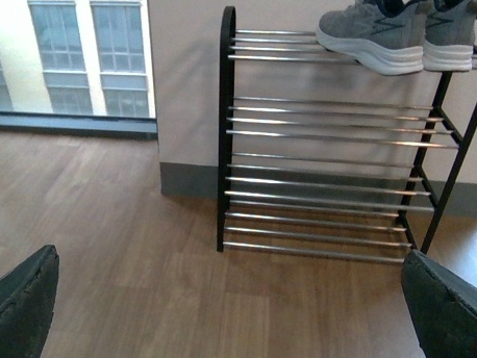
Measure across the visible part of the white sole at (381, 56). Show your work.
Physical size ≈ 16.8 cm
Endpoints: (319, 44), (423, 64)
Size in pixels = √((423 - 319)² + (64 - 44)²) = 106 px
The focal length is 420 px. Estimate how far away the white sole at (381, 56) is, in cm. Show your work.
Depth = focal length · physical size / size in pixels = 420 · 16.8 / 106 = 66.6 cm
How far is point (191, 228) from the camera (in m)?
1.073
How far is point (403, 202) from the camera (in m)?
1.056
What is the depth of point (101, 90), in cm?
156.9
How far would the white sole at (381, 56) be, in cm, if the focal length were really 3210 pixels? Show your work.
Depth = focal length · physical size / size in pixels = 3210 · 16.8 / 106 = 508.8 cm
